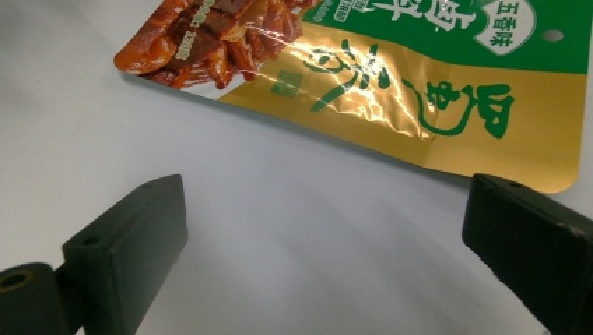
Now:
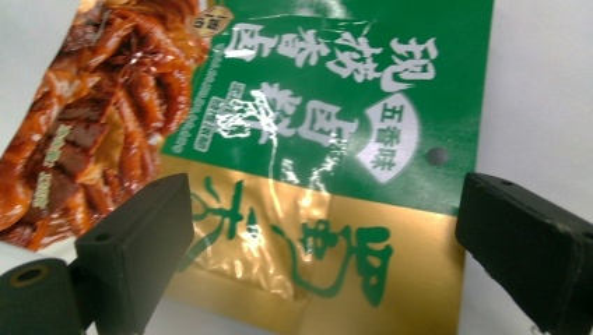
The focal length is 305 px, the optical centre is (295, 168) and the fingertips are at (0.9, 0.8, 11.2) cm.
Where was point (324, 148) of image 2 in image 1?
[446, 31]
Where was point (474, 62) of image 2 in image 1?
out of view
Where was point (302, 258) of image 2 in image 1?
[428, 107]
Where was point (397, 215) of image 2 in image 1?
[518, 75]
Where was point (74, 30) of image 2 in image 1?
out of view
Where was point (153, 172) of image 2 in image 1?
[294, 34]
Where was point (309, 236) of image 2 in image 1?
[433, 93]
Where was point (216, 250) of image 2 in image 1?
[348, 97]
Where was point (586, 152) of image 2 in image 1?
out of view
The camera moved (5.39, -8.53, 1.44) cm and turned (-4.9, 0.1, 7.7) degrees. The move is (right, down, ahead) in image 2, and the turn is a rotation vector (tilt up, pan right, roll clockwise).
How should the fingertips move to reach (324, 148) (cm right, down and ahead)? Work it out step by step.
Match in image 1: (446, 31)
Lens distortion: small
Without the rotation = (446, 31) rotated by (4.9, -0.1, -7.7) degrees = (430, -22)
Disparity in y = -22 − 148 = -170 px
Pixels from centre = -22 − 168 = -190 px
Depth = (focal length × move down − pixels from centre × move ahead) ÷ disparity = (305 × (-8.53) − (-190) × 1.44) ÷ (-170) = (-2601.65 − (-273.6)) ÷ (-170) = -2328.05 ÷ (-170) = 13.7 cm
Right of the camera = (x − centre x) × depth ÷ focal length = (324 − 295) × 13.7 ÷ 305 = 1.3 cm
Down from the camera = (y − centre y) × depth ÷ focal length = (148 − 168) × 13.7 ÷ 305 = -0.9 cm
From the fingertips = (right, down, depth) − fingertips = (1.3, -0.9, 13.7) − (0.9, 0.8, 11.2) = (0.4, -1.7, 2.5) cm
Between the fingers? no
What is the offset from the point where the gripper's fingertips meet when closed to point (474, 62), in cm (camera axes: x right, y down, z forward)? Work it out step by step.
Match in image 1: out of view, so can't triangulate
Depth ≈ 13.1 cm
Right of the camera = (x − centre x) × depth ÷ focal length = (474 − 295) × 13.1 ÷ 305 = 7.7 cm
Down from the camera = (y − centre y) × depth ÷ focal length = (62 − 168) × 13.1 ÷ 305 = -4.6 cm
From the fingertips = (right, down, depth) − fingertips = (7.7, -4.6, 13.1) − (0.9, 0.8, 11.2) = (6.8, -5.4, 1.9) cm
Between the fingers? no
